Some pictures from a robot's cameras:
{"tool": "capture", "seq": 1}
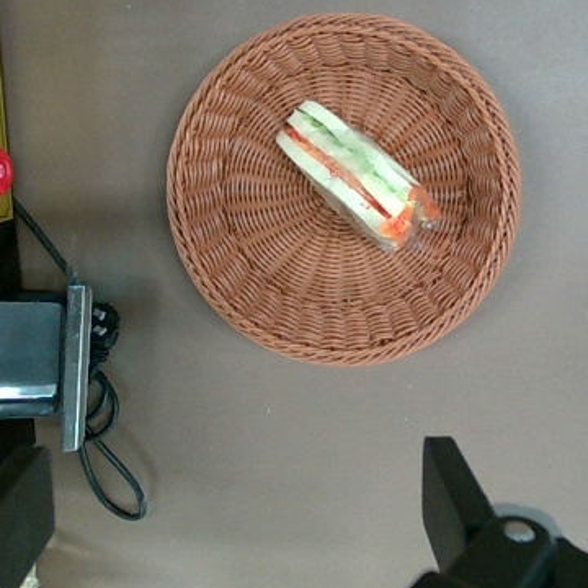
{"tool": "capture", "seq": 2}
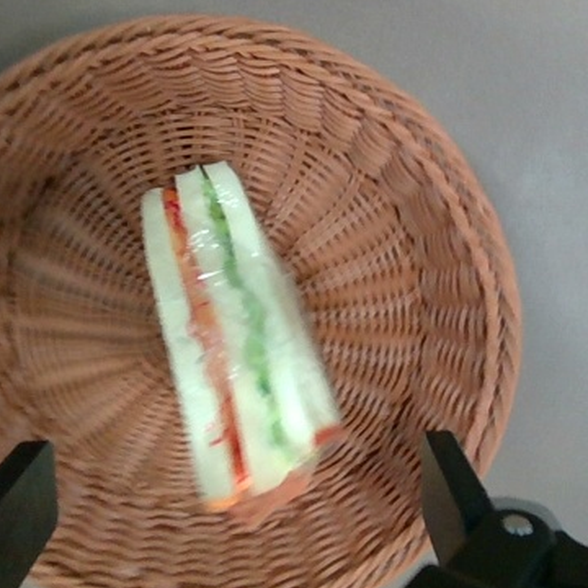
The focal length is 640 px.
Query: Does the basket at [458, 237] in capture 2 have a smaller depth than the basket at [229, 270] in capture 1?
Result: yes
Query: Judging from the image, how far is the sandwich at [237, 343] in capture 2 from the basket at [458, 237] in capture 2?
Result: roughly 10.8 centimeters
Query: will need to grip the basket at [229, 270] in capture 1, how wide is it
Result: roughly 29.0 centimeters
